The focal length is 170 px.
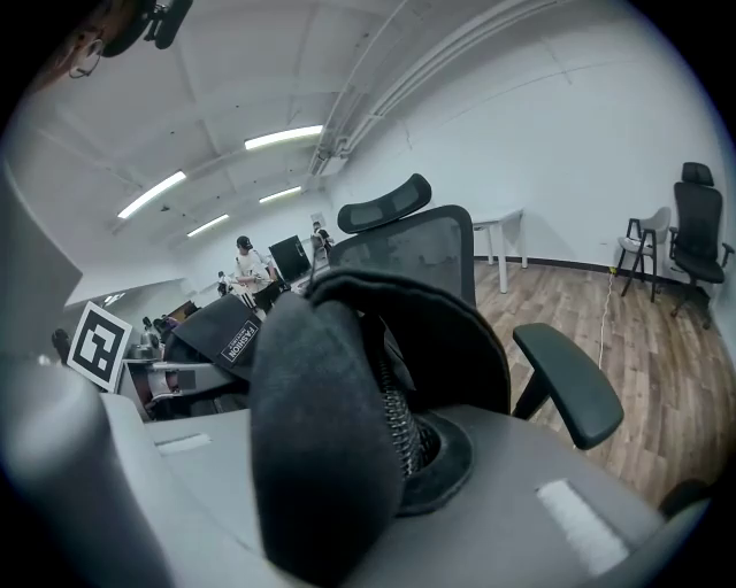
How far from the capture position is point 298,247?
2066mm

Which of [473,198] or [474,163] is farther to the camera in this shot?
[473,198]

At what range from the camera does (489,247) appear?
7.140 feet

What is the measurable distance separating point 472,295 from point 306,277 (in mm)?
1948

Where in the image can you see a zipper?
(396, 419)

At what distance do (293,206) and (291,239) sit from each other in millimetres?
4089

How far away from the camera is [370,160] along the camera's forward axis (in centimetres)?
337.1

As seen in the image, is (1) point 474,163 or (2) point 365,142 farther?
(2) point 365,142

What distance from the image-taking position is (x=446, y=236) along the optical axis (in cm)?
52.1

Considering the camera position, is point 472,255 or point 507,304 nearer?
point 472,255

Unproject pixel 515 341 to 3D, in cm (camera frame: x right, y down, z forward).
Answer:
(27.9, 8.7, 26.7)

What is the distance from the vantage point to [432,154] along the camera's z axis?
223.6cm

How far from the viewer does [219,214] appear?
3835 mm

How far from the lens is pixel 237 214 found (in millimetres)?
4273

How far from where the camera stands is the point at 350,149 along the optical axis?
10.754 ft

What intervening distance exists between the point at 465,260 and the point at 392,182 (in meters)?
3.549

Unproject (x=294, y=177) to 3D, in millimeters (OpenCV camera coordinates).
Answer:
(-2210, -3572, 4429)

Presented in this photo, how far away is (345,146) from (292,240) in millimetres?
2807
